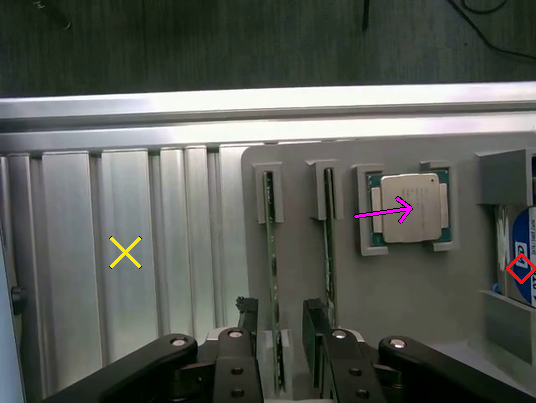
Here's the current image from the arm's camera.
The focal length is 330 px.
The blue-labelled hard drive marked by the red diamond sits 20 centimetres from the camera.
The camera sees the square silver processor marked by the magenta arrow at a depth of 21 centimetres.
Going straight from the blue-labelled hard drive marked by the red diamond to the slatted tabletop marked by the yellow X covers 25 centimetres.
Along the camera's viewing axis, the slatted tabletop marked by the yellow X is 22 centimetres out.
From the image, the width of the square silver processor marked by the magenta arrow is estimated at 4 centimetres.
